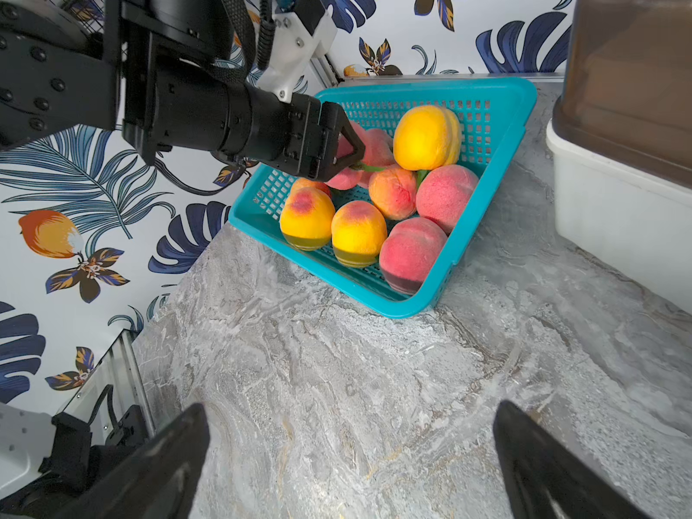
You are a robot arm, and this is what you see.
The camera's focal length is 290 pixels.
<question>I'm trying to tell which is farther from the camera, the point at column 627, row 273 or the point at column 52, row 176. Answer in a sentence.</question>
<answer>It's the point at column 52, row 176.</answer>
<question>I'm trying to tell which is farther from the camera, the point at column 56, row 334 or the point at column 456, row 44. Answer in a sentence.</question>
<answer>It's the point at column 56, row 334.</answer>
<question>I'm trying to tell which is farther from the camera, the point at column 280, row 45 or the point at column 139, row 40. Answer in a sentence.</question>
<answer>It's the point at column 280, row 45.</answer>
<question>Checking: how far is the point at column 538, row 452 from my camera right now? Tell me briefly.</question>
<answer>Roughly 7.5 cm from the viewpoint.</answer>
<question>Roughly how far is the point at column 456, row 44 from the point at column 280, row 45 in the actual scene? Tell me briefly.</question>
<answer>Just about 36.4 cm.</answer>
